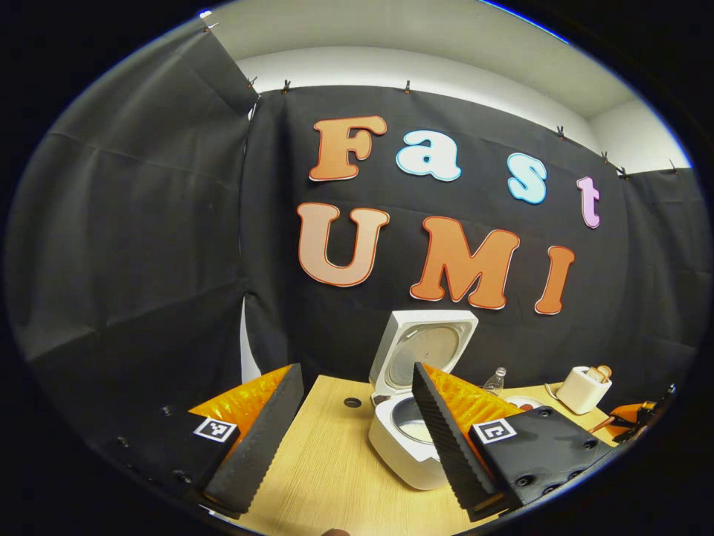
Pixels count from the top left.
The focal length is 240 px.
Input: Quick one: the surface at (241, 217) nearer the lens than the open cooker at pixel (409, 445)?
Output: no
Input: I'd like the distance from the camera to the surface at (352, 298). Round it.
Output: 32 inches
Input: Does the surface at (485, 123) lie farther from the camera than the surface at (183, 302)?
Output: yes
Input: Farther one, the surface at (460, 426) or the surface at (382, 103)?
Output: the surface at (382, 103)
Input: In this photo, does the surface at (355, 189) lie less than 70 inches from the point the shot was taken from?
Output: yes
